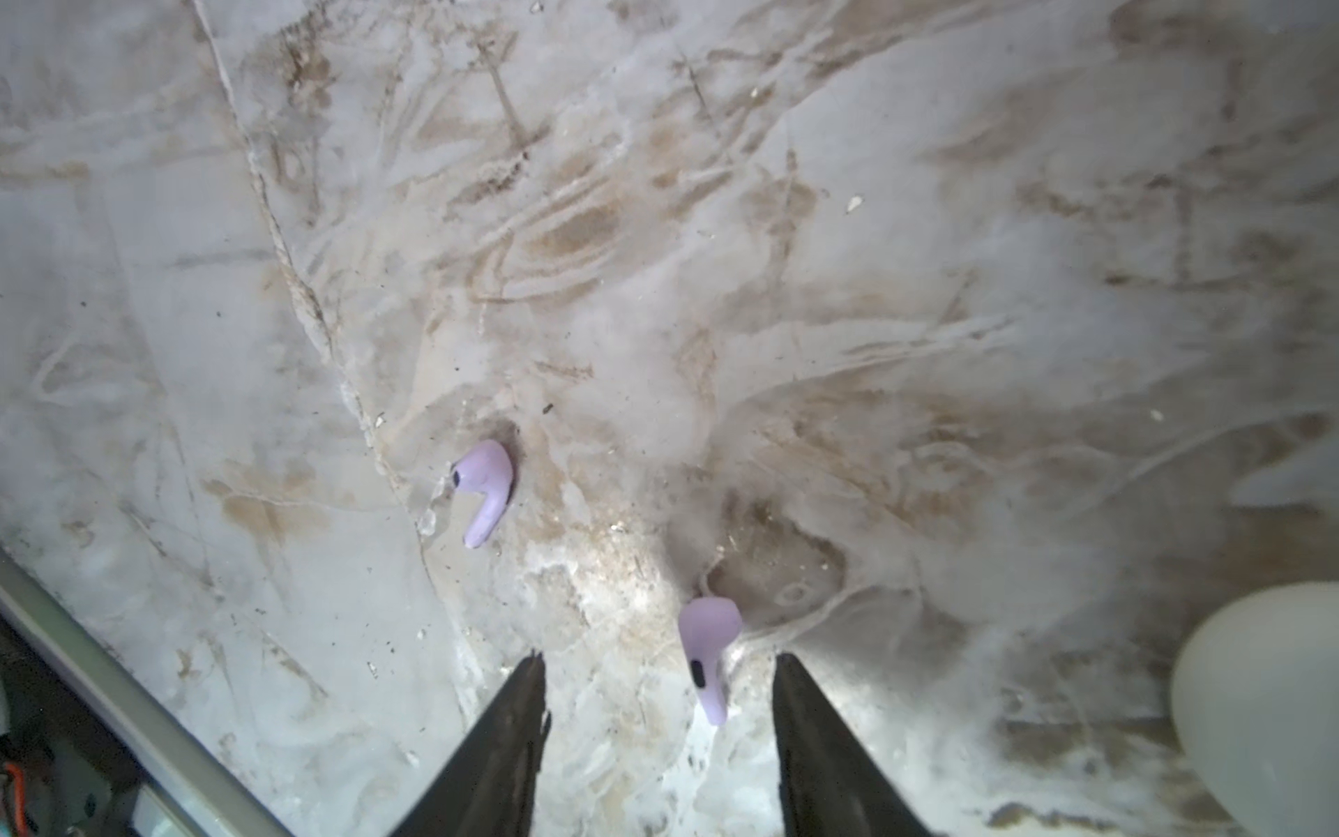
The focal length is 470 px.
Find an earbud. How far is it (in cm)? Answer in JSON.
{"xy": [706, 653], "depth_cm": 12.0}
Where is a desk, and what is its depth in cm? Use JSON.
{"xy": [870, 217], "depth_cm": 11.2}
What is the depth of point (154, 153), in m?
0.181
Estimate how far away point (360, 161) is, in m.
0.153
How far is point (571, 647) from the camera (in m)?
0.140
